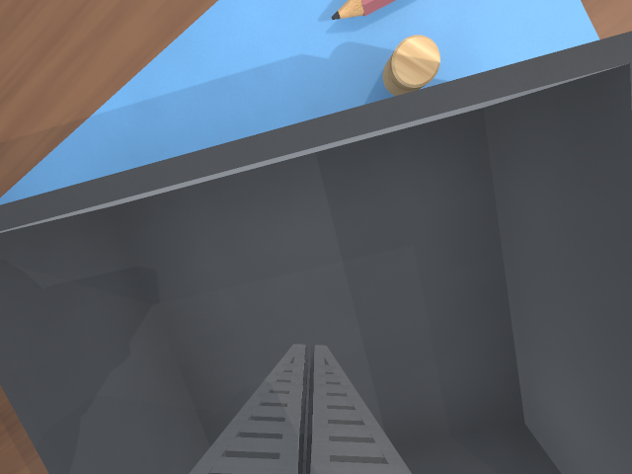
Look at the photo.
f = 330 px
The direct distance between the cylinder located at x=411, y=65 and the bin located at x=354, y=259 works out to 0.084 m.
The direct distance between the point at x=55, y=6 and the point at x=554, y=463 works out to 0.301 m.
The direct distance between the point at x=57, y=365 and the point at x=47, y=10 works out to 0.145 m.
